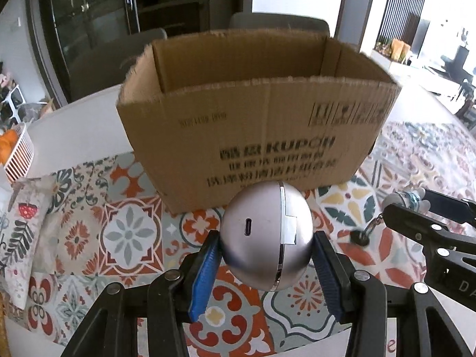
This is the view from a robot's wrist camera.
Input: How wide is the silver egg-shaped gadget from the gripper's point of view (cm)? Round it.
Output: ~5cm
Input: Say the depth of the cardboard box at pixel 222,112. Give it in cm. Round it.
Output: ~13cm
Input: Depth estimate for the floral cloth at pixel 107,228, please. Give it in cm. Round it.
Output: ~20cm
